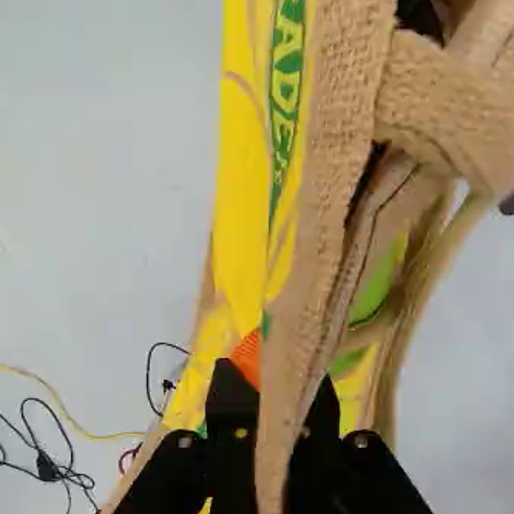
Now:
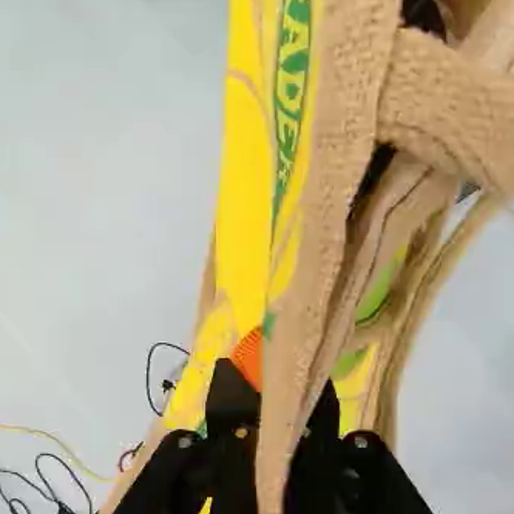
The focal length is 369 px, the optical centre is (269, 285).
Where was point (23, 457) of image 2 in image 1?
[9, 398]
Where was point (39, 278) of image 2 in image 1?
[58, 215]
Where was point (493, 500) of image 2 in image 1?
[485, 512]
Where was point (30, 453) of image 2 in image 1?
[16, 395]
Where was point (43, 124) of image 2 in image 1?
[92, 50]
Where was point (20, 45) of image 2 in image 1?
out of view
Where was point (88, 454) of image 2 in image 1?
[79, 406]
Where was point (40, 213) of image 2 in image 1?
[72, 146]
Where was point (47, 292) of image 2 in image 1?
[64, 231]
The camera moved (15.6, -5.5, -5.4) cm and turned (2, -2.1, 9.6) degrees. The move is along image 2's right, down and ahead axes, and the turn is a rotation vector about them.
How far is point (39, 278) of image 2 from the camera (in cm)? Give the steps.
Same point in image 1: (58, 215)
Lens distortion: small
Without the rotation = (58, 215) rotated by (-2, 2.1, -9.6) degrees = (69, 264)
Disparity in x = 69 - 39 = 30 px
Pixels from centre = 69 - 269 = -200 px
Depth = (focal length × move right - pixels from centre × move ahead) / disparity = (369 × 15.6 - (-200) × (-5.4)) / 30 = (5756.4 - 1080) / 30 = 4676.4 / 30 = 155.9 cm
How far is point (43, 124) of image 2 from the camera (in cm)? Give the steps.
Same point in image 1: (92, 50)
Lens distortion: small
Without the rotation = (92, 50) rotated by (-2, 2.1, -9.6) degrees = (78, 102)
Disparity in x = 78 - 43 = 35 px
Pixels from centre = 78 - 269 = -191 px
Depth = (focal length × move right - pixels from centre × move ahead) / disparity = (369 × 15.6 - (-191) × (-5.4)) / 35 = (5756.4 - 1031.4) / 35 = 4725 / 35 = 135.0 cm
